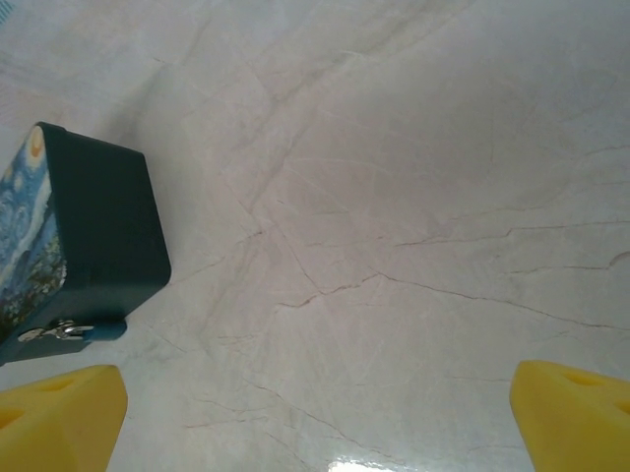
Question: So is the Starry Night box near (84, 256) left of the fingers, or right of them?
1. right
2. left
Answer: 2. left

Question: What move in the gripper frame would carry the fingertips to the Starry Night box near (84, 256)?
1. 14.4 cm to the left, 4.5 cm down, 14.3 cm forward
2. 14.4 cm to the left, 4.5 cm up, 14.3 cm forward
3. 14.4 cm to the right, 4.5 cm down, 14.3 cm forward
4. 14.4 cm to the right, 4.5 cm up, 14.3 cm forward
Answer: 1. 14.4 cm to the left, 4.5 cm down, 14.3 cm forward

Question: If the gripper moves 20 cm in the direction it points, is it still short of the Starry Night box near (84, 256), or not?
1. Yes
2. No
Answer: 2. No

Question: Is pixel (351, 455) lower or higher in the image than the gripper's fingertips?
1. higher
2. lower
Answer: 2. lower

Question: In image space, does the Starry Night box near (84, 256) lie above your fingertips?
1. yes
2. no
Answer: 1. yes

